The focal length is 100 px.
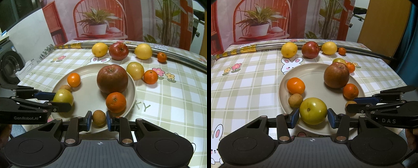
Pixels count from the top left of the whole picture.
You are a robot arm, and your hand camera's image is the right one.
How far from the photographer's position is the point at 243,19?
37.0 cm

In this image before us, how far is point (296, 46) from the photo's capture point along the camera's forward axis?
0.291 metres

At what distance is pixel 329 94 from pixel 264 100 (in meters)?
0.142

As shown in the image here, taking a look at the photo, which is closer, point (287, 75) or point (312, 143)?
point (312, 143)

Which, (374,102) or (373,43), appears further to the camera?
(373,43)

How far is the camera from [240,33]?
43.2 centimetres

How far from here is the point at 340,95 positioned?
0.685 ft

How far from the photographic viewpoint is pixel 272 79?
228 mm

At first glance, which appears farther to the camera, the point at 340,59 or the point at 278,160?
the point at 340,59

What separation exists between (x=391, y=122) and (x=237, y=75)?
354 millimetres

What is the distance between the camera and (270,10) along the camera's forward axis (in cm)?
41.2

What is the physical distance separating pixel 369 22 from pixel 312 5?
411mm

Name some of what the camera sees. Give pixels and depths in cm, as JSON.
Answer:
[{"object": "plate", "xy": [314, 72], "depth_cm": 25.3}]

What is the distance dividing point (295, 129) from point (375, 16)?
0.765 metres

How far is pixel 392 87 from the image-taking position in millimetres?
287

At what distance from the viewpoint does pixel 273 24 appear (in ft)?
1.621

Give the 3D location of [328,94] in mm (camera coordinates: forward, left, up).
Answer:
(207, -33, -20)

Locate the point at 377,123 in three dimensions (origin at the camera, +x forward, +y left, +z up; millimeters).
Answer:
(69, -60, -35)
